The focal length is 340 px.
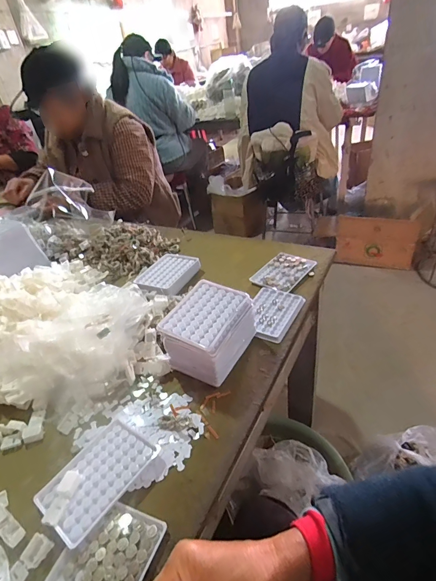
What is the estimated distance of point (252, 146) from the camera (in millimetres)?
1926

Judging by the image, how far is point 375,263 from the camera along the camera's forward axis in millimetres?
1916

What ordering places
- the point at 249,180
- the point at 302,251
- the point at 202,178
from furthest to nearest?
the point at 202,178
the point at 249,180
the point at 302,251

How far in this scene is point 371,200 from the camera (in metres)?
2.092

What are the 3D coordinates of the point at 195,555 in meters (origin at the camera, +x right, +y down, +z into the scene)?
(-0.018, 0.214, 0.273)

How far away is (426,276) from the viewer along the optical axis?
1.806 m

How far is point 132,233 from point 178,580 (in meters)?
0.751

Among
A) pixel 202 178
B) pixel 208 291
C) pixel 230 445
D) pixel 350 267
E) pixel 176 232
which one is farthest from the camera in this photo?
pixel 202 178

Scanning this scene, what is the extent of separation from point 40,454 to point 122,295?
281 mm

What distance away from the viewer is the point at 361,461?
3.064 ft

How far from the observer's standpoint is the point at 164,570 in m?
0.276

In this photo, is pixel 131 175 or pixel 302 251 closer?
pixel 302 251

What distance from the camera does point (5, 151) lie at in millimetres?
1897

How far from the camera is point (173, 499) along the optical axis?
390mm

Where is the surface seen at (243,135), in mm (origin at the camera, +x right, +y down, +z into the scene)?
(148, -901, 1960)

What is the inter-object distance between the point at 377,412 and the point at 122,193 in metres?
1.256

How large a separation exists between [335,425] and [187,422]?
89.7cm

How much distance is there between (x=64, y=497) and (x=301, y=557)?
27.4 cm

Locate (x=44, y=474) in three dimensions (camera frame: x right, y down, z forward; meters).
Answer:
(-0.224, 0.239, 0.438)

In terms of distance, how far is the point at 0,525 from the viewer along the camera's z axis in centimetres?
38.6

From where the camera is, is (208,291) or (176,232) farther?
(176,232)

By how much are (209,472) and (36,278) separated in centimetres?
53.4

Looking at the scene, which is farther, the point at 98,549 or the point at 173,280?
the point at 173,280
